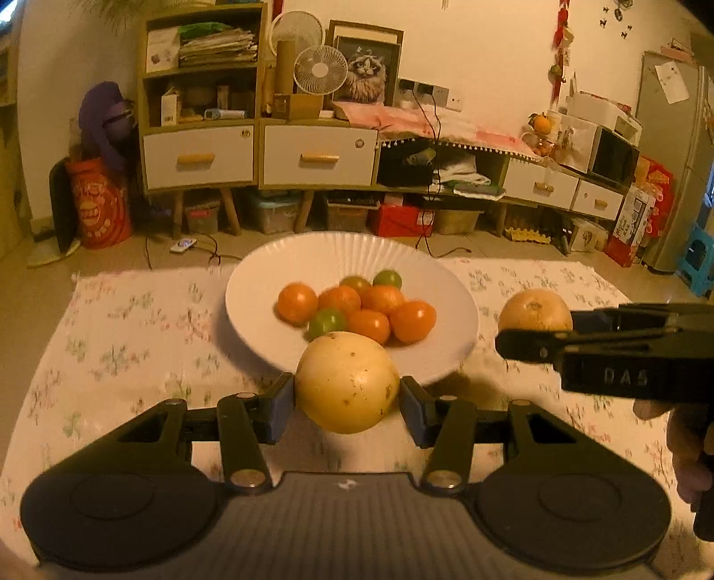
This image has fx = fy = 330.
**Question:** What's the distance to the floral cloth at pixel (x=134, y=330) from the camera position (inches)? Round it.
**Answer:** 10 in from the camera.

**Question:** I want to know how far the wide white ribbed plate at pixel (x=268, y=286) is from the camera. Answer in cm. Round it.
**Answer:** Maybe 29 cm.

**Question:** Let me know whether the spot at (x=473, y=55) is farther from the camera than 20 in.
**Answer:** Yes.

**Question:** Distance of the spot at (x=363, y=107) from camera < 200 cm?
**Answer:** Yes.

